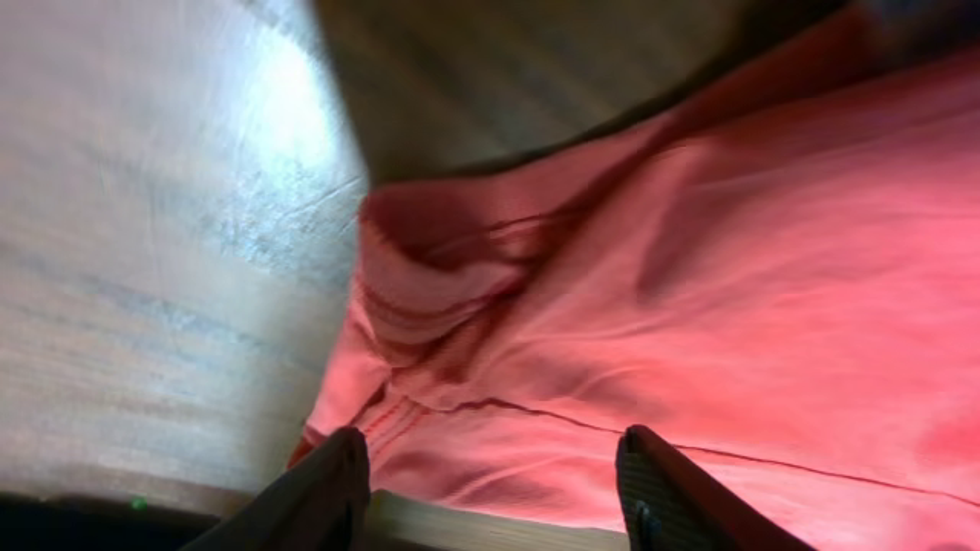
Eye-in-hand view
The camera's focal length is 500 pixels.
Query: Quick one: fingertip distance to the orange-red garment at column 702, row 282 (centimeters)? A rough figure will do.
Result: 6
